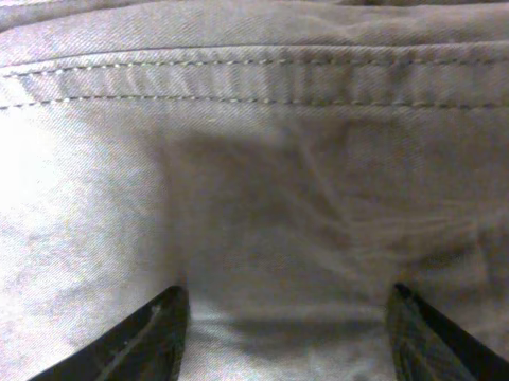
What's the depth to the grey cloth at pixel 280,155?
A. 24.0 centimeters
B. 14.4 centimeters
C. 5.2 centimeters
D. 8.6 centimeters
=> D
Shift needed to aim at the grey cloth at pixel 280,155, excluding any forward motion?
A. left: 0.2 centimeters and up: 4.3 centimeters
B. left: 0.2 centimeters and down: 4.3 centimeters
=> A
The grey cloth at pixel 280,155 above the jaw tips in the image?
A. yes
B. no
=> A
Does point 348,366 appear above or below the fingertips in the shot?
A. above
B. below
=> B
